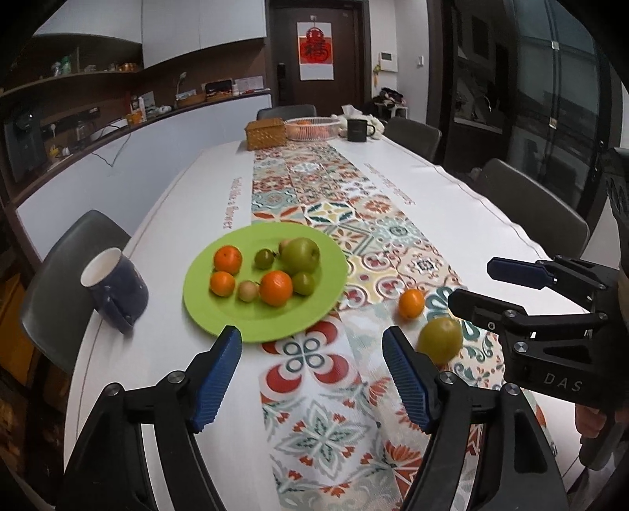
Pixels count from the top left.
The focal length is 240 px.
Prompt: How far is it from the wicker box near (265, 133) over to the green plate near (260, 322) in mm?
Response: 813 mm

Prompt: Camera-wise, the green plate or the black mug near (357, 126), which is closer?
Response: The green plate

Prompt: Tell me which of the green apple near (300, 256) and the white basket sits nearer to the lens.
Response: The green apple

